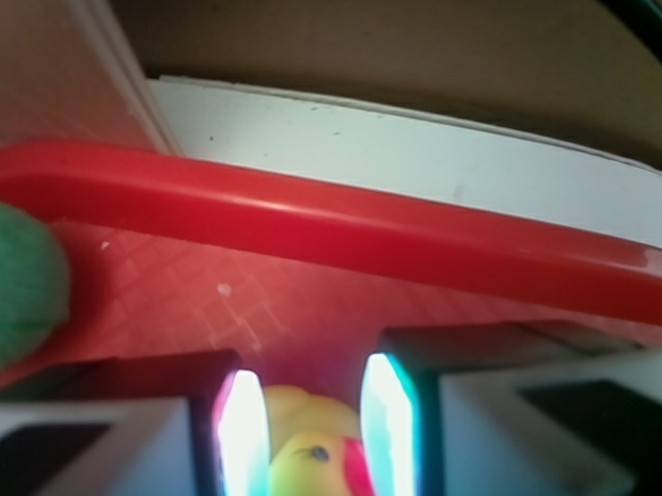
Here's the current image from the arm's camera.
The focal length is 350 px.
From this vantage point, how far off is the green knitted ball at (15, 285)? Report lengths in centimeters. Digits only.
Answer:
6.8
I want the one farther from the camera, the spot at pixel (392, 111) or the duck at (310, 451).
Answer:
spot at pixel (392, 111)
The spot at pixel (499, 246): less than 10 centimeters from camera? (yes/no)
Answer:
yes
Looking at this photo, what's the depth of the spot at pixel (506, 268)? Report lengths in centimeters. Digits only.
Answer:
8.8
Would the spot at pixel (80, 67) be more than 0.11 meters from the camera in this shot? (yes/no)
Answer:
no
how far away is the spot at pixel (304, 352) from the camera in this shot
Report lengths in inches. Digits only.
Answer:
3.5
